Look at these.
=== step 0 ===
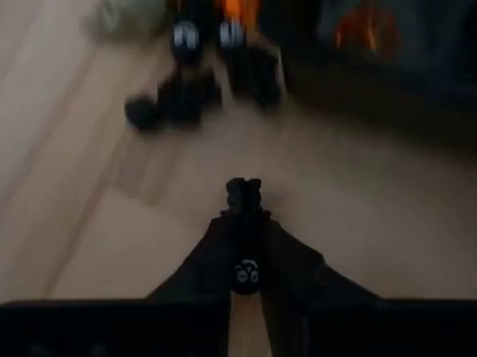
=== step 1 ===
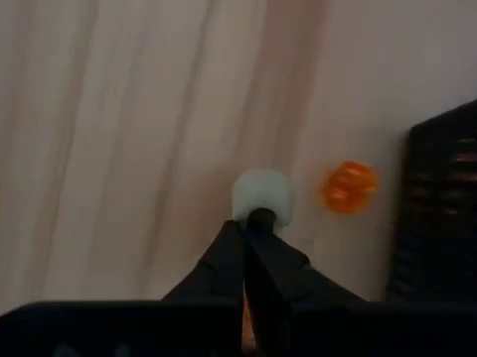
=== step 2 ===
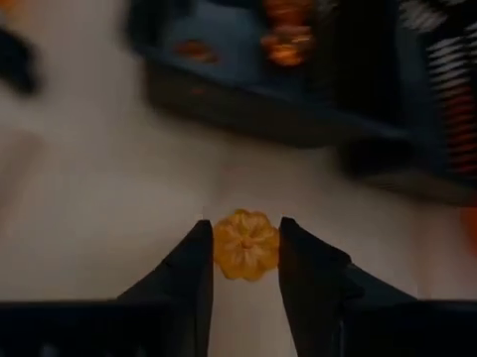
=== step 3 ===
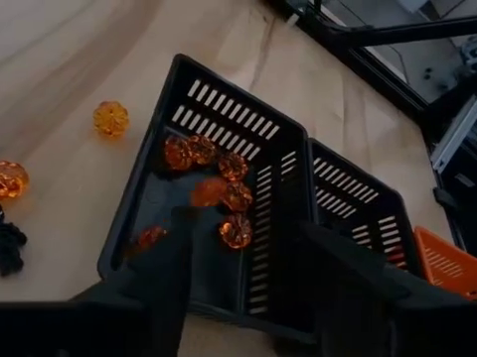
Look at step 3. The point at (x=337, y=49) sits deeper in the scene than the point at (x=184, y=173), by 301 mm.
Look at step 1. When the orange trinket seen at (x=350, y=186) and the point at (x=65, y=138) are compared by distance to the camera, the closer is the point at (x=65, y=138).
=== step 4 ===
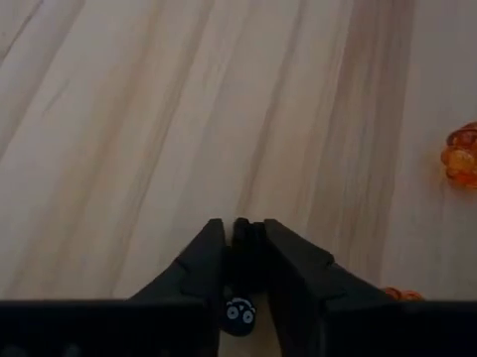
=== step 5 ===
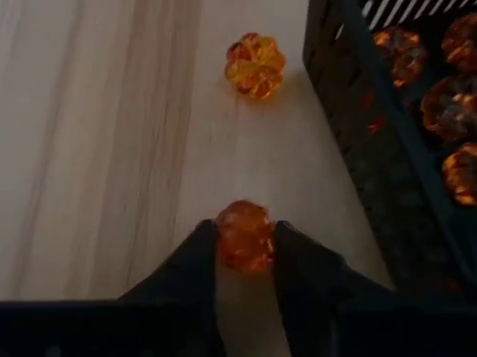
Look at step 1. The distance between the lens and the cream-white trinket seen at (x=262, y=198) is 108 mm.
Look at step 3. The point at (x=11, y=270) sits 141 mm from the camera.
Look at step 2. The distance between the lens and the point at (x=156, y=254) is 127 mm.
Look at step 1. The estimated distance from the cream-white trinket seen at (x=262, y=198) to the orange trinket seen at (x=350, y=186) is 49 mm.
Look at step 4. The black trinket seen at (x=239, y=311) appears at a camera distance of 88 mm.
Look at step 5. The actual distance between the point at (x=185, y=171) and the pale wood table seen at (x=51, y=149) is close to 50 mm.
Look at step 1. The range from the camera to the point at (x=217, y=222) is 128 mm.
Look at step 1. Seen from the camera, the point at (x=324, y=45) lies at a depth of 140 mm.
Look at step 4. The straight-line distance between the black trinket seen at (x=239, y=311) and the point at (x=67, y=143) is 76 mm.
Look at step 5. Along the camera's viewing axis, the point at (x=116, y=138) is 118 mm out.
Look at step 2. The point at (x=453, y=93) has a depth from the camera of 219 mm.
